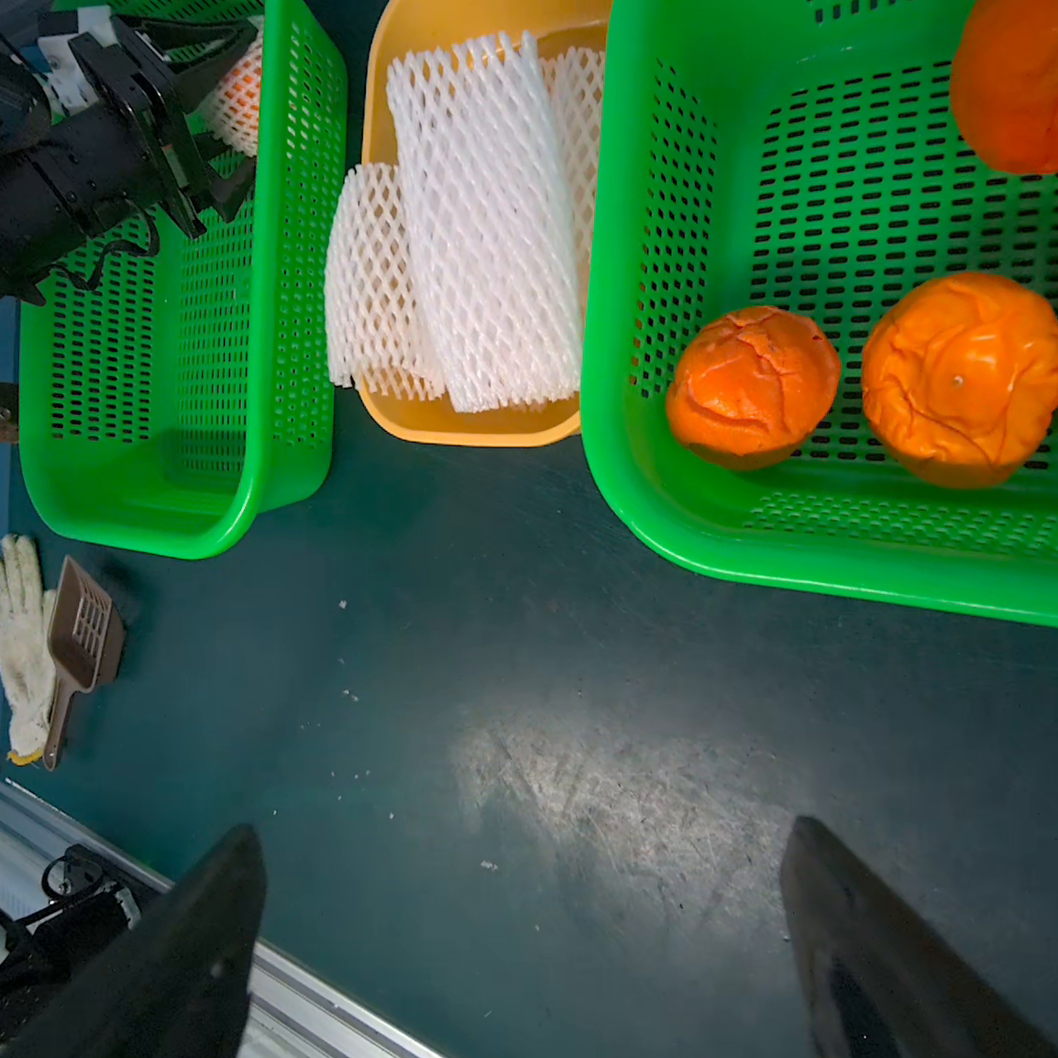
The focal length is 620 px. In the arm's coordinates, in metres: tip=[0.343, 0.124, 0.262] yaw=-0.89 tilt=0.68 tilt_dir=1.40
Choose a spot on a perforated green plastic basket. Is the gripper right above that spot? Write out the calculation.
Perforated green plastic basket: at (798, 185)
Where the gripper would land: (744, 642)
Offset right in the picture ≈ 0.027 m
Offset up in the picture ≈ 0.211 m
Picture right, in the arm's axes = (cos(yaw), sin(yaw)) = (cos(-0.89), sin(-0.89)) = (0.629, -0.777)
Picture up, in the arm's axes = (-sin(yaw), cos(yaw)) = (0.777, 0.629)
Move = offset right × picture right + offset up × picture up = 0.027 × (0.629, -0.777) + 0.211 × (0.777, 0.629) = (0.181, 0.112) m
Goal = tip + move = (0.343, 0.124) + (0.181, 0.112) = (0.524, 0.236) m
Distance to move = √(0.181² + 0.112²) = 0.213 m
Lined up (within 0.02 m)? 0.213 ≥ 0.02, so no
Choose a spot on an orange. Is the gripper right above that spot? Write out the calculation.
Orange: at (963, 357)
Where the gripper would land: (744, 642)
Offset right in the picture ≈ 0.085 m
Offset up in the picture ≈ 0.113 m
Picture right, in the arm's axes = (cos(yaw), sin(yaw)) = (cos(-0.89), sin(-0.89)) = (0.629, -0.777)
Picture up, in the arm's axes = (-sin(yaw), cos(yaw)) = (0.777, 0.629)
Move = offset right × picture right + offset up × picture up = 0.085 × (0.629, -0.777) + 0.113 × (0.777, 0.629) = (0.141, 0.005) m
Goal = tip + move = (0.343, 0.124) + (0.141, 0.005) = (0.484, 0.129) m
Distance to move = √(0.141² + 0.005²) = 0.141 m
Lined up (within 0.02 m)? 0.141 ≥ 0.02, so no
